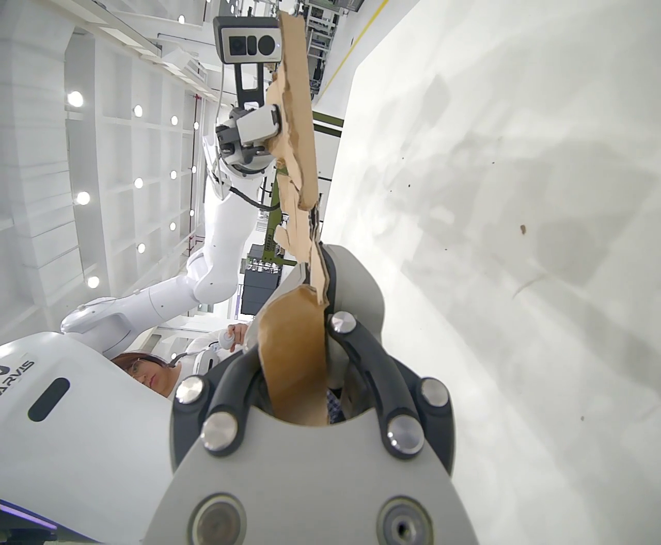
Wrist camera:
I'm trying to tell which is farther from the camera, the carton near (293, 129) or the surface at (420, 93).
surface at (420, 93)
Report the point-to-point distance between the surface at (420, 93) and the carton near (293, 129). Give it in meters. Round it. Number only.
0.3
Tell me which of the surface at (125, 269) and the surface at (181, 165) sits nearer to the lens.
surface at (125, 269)
